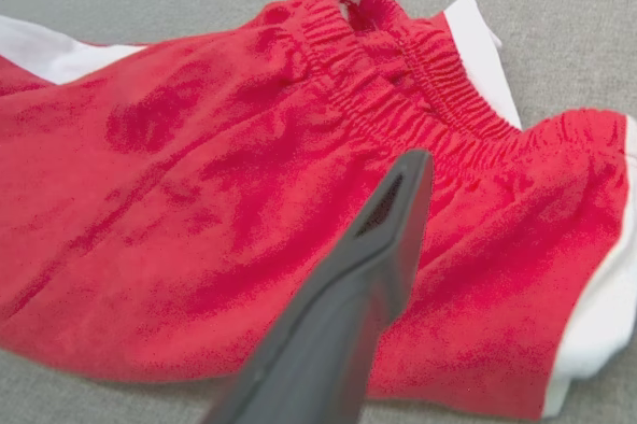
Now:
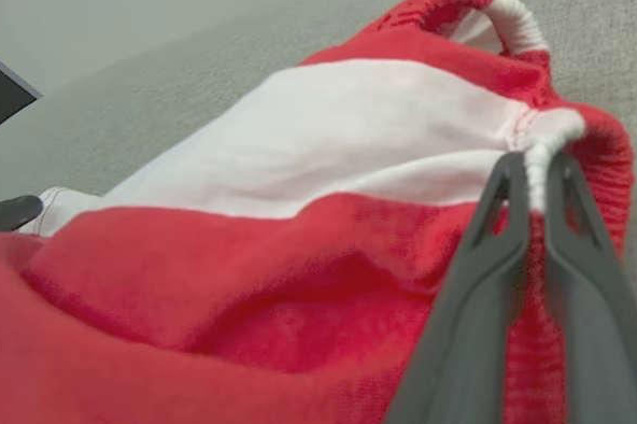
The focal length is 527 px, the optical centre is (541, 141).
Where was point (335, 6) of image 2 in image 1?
out of view
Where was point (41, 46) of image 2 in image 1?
out of view
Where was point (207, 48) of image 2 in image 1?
out of view
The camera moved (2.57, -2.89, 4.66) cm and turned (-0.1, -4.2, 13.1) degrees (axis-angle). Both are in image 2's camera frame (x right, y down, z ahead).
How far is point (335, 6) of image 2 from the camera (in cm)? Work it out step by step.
In image 1: out of view, so can't triangulate
Depth ≈ 31.0 cm
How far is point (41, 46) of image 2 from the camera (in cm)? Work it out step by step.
In image 1: out of view, so can't triangulate
Depth ≈ 82.7 cm
